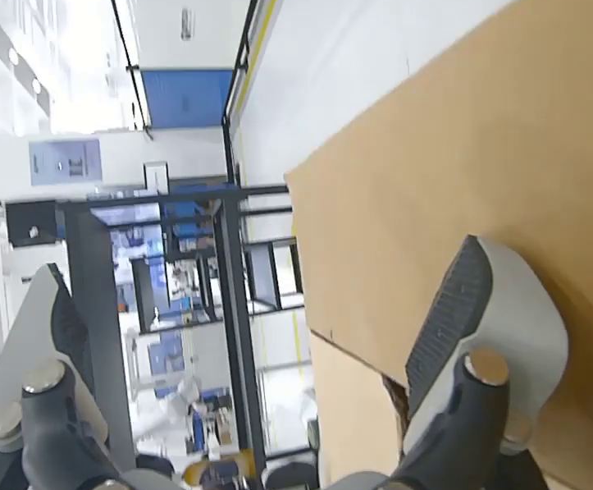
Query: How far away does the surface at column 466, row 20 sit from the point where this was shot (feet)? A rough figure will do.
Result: 4
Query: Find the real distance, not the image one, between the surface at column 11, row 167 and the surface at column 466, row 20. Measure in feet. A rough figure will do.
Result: 12
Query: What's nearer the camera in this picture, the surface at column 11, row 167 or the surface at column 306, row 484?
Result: surface at column 306, row 484
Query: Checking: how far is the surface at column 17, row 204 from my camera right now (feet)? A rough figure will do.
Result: 11
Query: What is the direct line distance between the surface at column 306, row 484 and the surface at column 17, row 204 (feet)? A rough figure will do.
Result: 13
